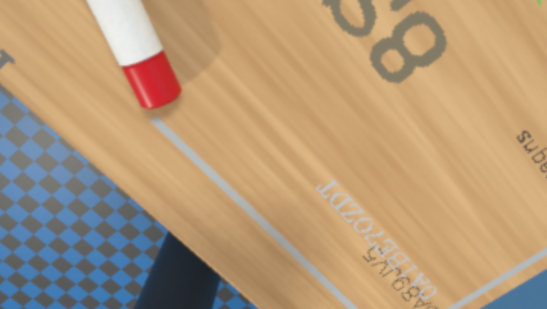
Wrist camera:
The distance from the camera to point [367, 12] is 14.5 cm.
distance from point [524, 206] to point [367, 12] is roughly 6.9 cm
The depth at point [207, 92] is 15.8 cm.
The actual distance between point [201, 55] and point [534, 181] is close to 9.2 cm.
The distance between the lens and point [534, 181] is 15.9 cm.
